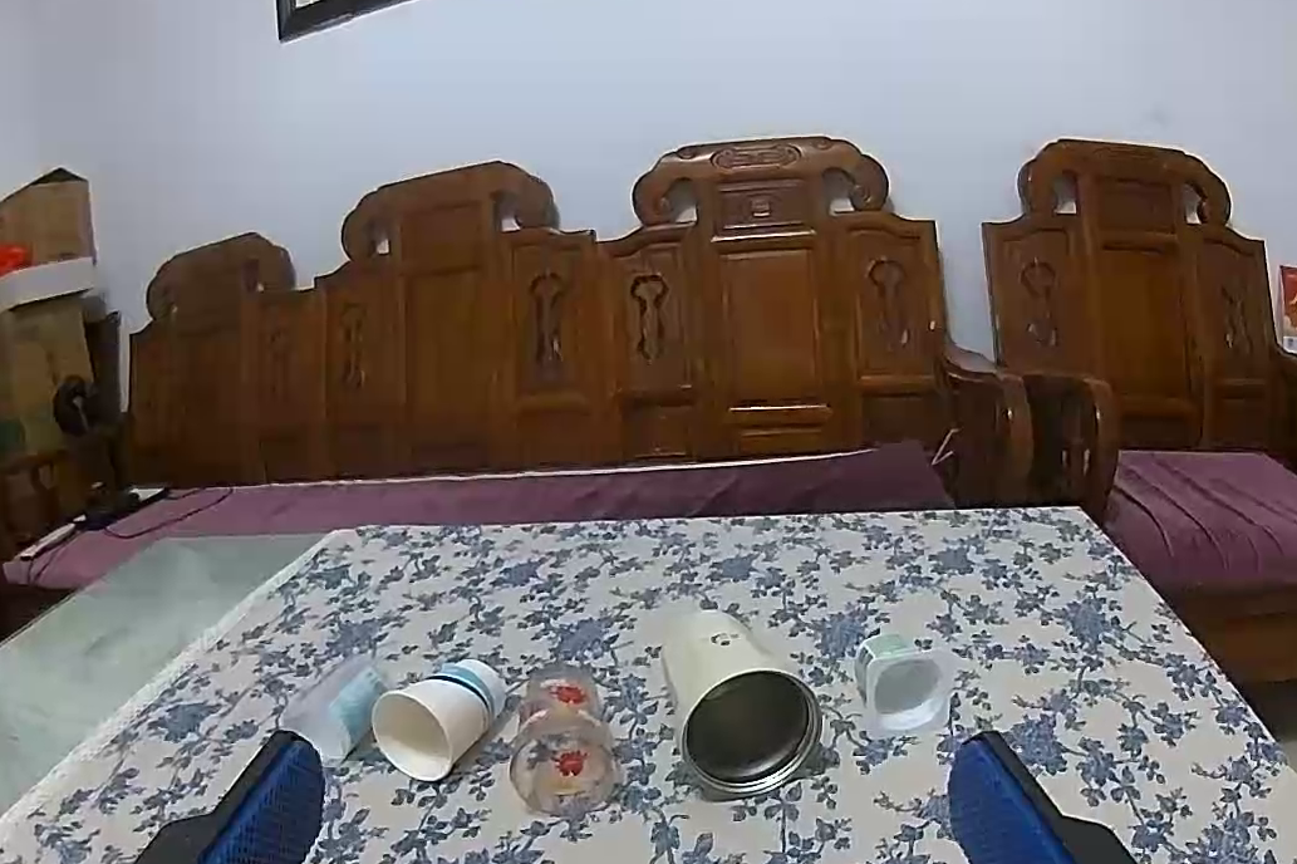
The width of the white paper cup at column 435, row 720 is 5.9 centimetres.
